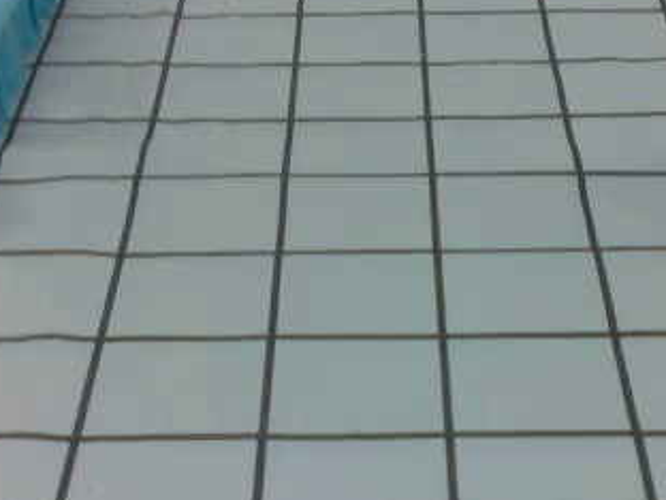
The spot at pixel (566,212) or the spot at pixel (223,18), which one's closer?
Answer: spot at pixel (566,212)
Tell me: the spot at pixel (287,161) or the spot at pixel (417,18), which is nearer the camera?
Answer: spot at pixel (287,161)
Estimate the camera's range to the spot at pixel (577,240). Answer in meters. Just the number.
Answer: 0.379
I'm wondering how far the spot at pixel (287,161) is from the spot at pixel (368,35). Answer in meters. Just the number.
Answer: 0.089
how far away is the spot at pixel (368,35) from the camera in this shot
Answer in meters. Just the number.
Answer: 0.482
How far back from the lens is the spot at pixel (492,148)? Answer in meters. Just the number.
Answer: 0.420
